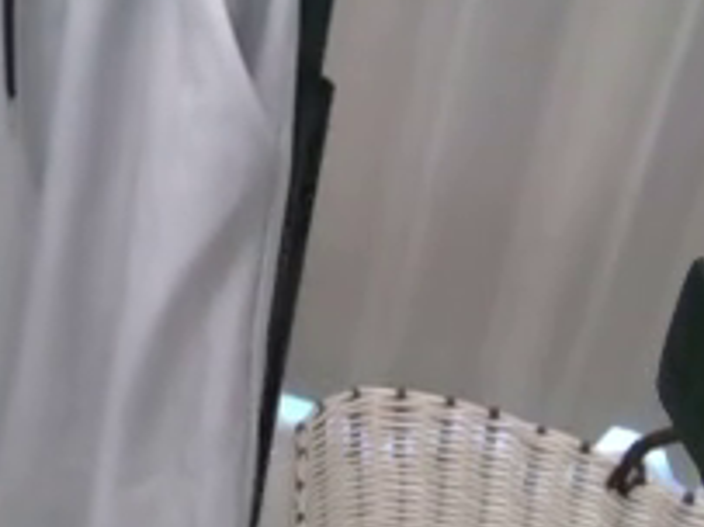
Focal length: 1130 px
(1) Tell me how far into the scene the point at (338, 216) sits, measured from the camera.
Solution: ~4.3 ft.
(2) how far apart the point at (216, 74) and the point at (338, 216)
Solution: ~3.1 ft.
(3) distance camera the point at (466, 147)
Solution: ~4.2 ft.
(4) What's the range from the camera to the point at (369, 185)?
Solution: ~4.2 ft.
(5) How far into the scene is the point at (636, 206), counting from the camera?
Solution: ~4.3 ft.
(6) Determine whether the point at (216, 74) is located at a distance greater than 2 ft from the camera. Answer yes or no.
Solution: No.
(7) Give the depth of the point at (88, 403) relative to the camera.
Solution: ~1.6 ft.
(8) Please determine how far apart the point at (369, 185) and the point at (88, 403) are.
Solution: ~2.7 ft.
